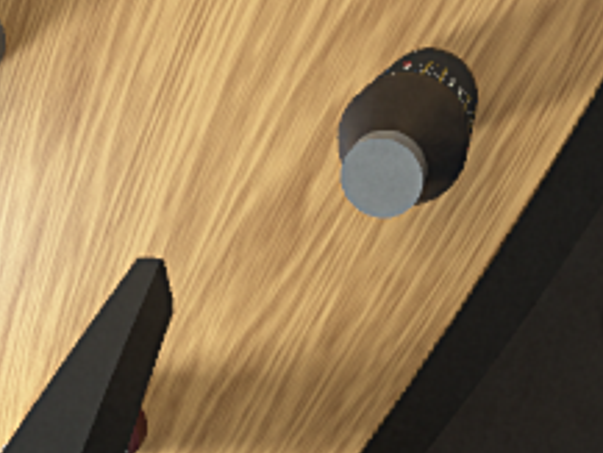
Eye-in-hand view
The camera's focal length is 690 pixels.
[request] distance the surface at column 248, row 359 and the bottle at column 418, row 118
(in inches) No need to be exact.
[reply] 11 in
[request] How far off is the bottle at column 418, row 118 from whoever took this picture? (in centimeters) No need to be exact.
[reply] 27 cm
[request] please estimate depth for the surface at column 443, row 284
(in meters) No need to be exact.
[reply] 0.44 m
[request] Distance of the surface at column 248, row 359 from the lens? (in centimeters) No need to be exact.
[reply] 51 cm
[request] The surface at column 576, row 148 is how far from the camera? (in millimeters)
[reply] 1102 mm
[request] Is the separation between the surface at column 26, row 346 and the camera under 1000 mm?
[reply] Yes
